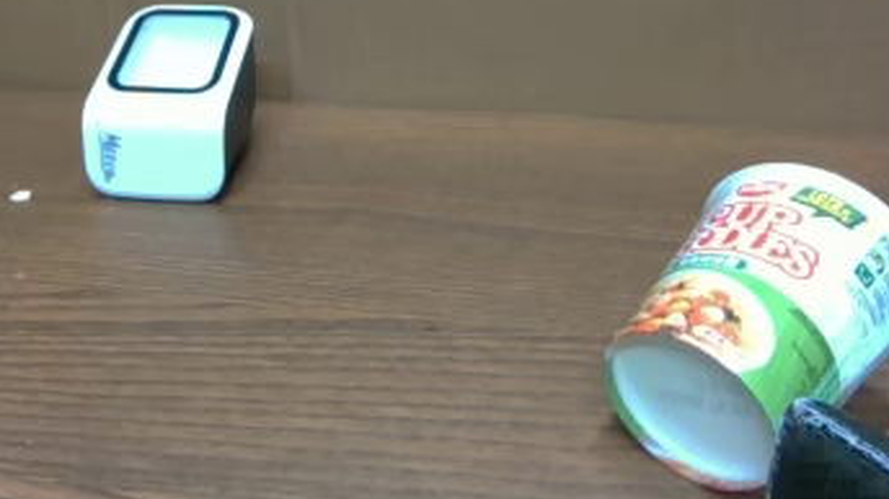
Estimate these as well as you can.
(1) Guess how far the cup is from the lens.
1: 29.9 cm
2: 41.9 cm
Solution: 1: 29.9 cm
(2) What does the cup measure lengthwise?
1: 5.2 cm
2: 8.2 cm
3: 20.9 cm
4: 13.1 cm
Solution: 4: 13.1 cm
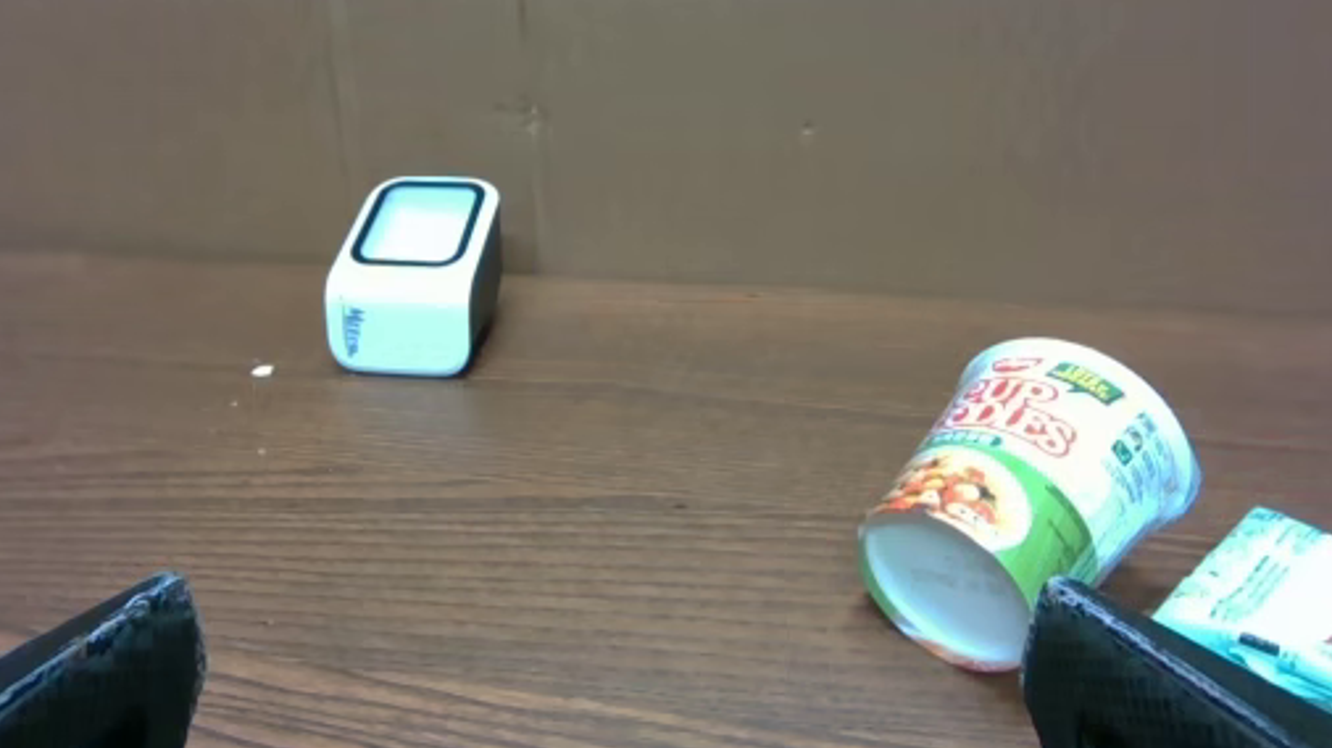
(3) Guess how far the cup is from the lens.
1: 29.9 cm
2: 51.3 cm
Solution: 1: 29.9 cm
